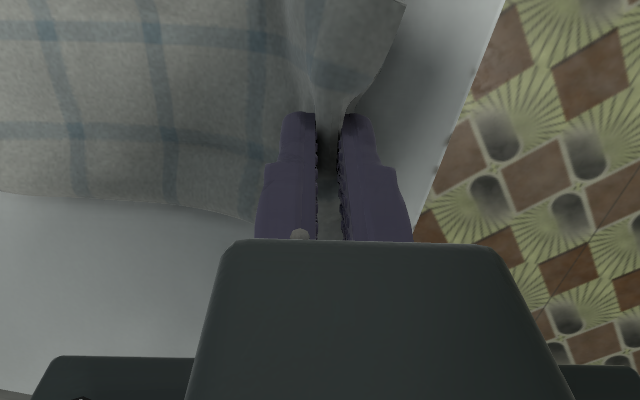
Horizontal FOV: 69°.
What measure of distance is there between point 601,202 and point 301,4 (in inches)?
53.93

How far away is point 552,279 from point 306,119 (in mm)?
1491

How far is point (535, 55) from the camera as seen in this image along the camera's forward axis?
3.519 feet

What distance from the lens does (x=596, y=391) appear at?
0.06 metres

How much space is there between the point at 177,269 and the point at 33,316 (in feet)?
0.37

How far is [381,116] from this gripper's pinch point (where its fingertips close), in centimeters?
4.8

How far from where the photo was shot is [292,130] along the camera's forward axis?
0.485 ft

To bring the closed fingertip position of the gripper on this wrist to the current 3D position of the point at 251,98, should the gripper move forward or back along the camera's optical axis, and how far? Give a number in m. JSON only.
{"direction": "forward", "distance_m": 0.020}

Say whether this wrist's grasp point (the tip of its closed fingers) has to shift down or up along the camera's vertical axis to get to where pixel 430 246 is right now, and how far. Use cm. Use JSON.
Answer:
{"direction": "down", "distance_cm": 2.9}

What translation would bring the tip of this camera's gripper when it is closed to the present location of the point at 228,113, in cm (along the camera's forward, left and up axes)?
(2.5, 4.0, 1.2)

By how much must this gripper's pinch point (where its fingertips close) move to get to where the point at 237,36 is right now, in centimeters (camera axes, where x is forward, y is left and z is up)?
(1.4, 3.4, 4.0)

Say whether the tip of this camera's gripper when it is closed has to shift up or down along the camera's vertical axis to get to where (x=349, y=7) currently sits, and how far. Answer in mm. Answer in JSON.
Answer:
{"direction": "up", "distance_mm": 32}

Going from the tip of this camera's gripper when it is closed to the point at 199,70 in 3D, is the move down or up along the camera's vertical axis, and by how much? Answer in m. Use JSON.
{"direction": "up", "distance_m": 0.029}

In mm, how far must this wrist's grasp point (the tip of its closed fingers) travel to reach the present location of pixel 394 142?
55

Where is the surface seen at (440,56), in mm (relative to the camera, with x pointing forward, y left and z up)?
(190, -49, 58)

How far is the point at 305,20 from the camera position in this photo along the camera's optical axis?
145 mm

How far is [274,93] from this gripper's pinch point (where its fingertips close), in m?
0.03

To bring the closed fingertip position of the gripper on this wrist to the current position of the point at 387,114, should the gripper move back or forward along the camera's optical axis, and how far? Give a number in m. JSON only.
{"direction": "forward", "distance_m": 0.038}

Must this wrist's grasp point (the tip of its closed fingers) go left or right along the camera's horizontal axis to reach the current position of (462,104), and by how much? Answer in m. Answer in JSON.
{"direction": "right", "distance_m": 0.059}

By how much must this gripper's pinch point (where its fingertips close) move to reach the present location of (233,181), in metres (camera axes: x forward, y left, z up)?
(0.034, 0.040, -0.016)
